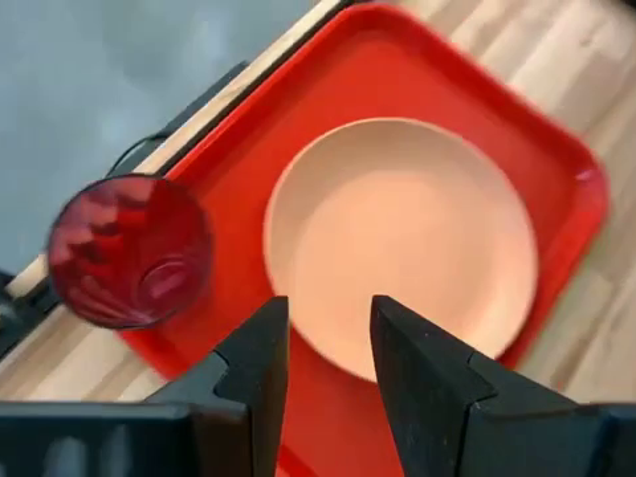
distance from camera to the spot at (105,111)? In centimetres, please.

131.9

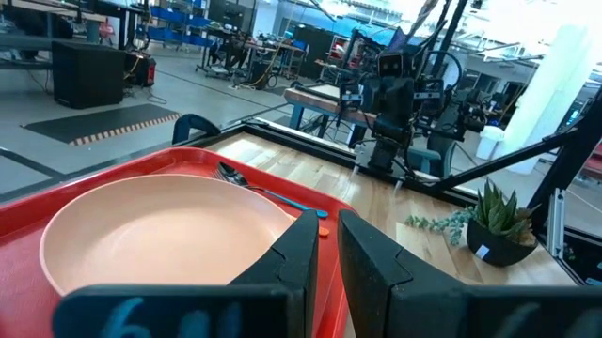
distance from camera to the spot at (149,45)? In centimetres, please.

519.9

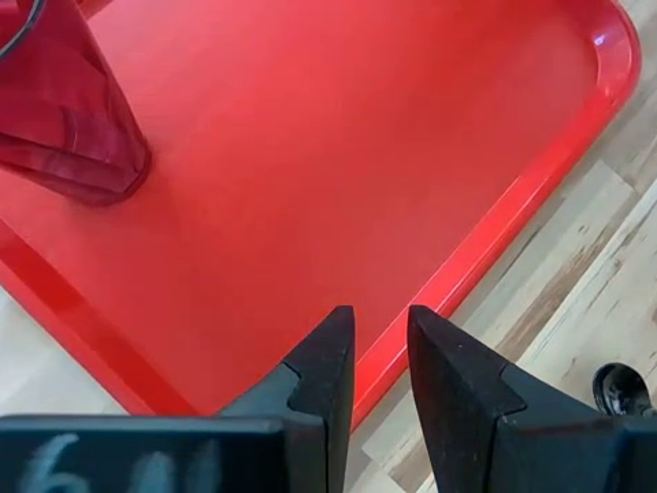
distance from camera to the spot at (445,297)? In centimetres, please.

28.6

